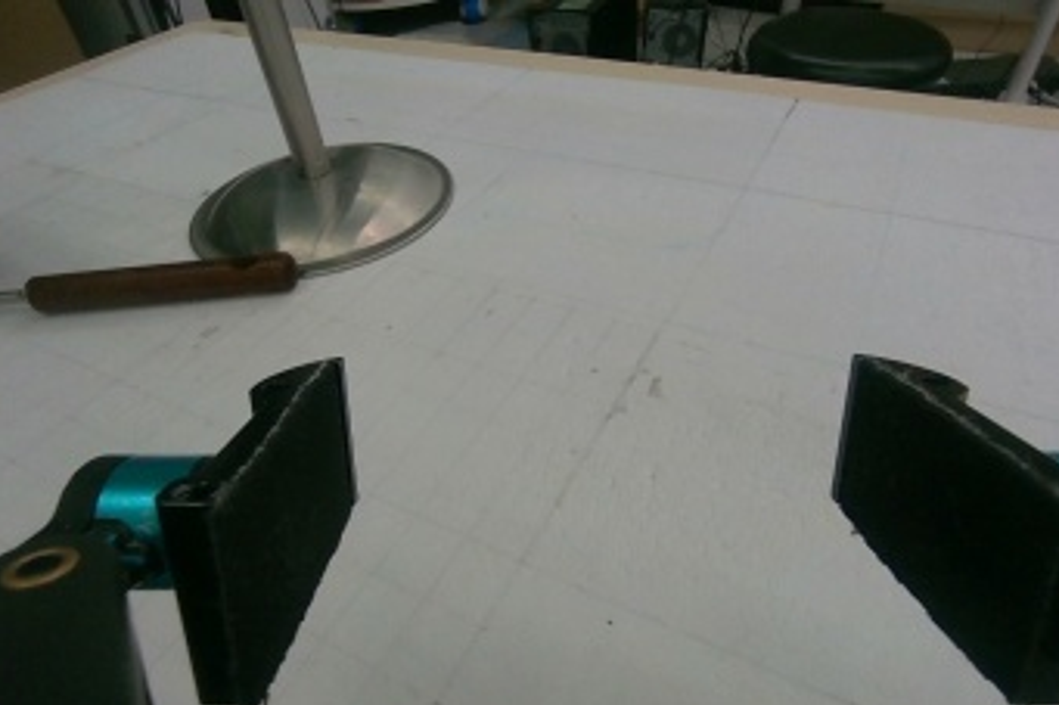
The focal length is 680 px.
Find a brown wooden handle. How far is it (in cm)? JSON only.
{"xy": [187, 281], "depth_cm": 31.5}
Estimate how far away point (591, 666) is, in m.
0.18
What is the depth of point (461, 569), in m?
0.21
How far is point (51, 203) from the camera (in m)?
0.41
